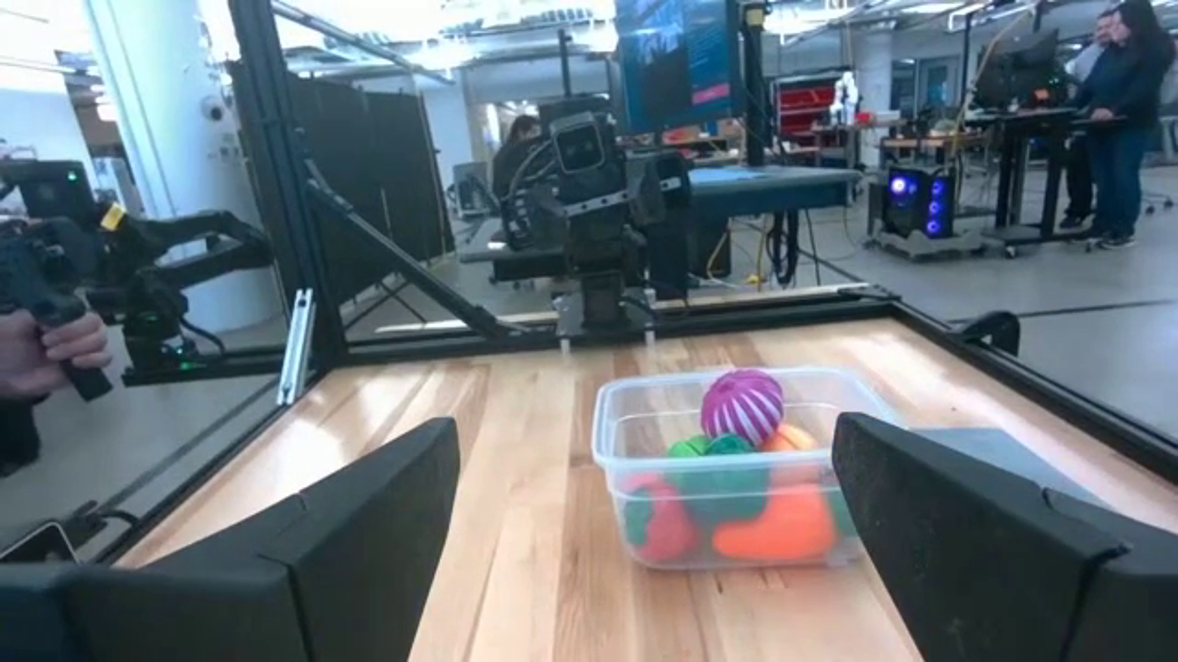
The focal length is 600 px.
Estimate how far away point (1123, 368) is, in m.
2.438
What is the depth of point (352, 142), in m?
3.662
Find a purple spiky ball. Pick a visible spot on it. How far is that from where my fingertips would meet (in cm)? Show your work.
Where the fingertips would meet: at (649, 438), depth ≈ 10.9 cm
Purple spiky ball: at (740, 399), depth ≈ 37.2 cm
Forward = object depth - fingertip depth = 37.2 - 10.9 = 26.3 cm
Right of the fingertips ≈ 8.2 cm
Down from the fingertips ≈ 2.1 cm
Distance = √(forward² + right² + down²) = √(26.3² + 8.2² + 2.1²) = 27.6 cm
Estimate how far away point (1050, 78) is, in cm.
365.6
